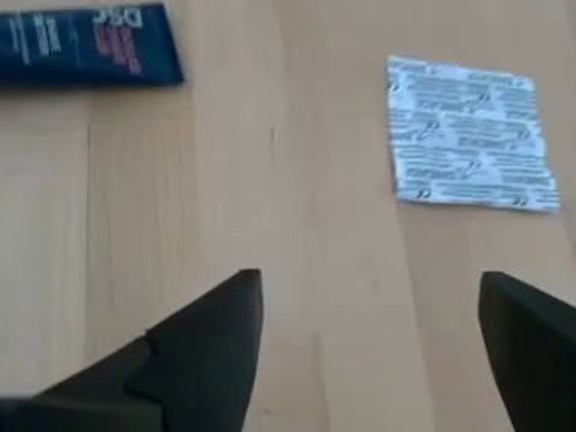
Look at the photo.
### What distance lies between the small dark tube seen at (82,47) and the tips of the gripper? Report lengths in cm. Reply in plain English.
The gap between the jaw tips and the small dark tube seen at (82,47) is about 18.9 centimetres.

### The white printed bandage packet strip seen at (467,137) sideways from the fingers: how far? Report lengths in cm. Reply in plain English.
Centering the tool tip on the white printed bandage packet strip seen at (467,137) calls for a sideways translation of 6.4 centimetres right.

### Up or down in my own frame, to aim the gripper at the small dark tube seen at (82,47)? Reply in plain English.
For pointing at the small dark tube seen at (82,47), the required vertical shift in the gripper's own frame is up.

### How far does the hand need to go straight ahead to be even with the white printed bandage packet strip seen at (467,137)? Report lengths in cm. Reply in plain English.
The white printed bandage packet strip seen at (467,137) lies ahead of the gripper tips, along the gripper axis, by 17.8 centimetres.

